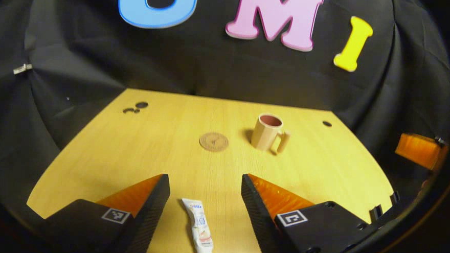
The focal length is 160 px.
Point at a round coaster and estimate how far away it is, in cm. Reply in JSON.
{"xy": [215, 142], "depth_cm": 47.9}
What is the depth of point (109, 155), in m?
0.354
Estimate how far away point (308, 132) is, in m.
0.583
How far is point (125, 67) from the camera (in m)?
0.628
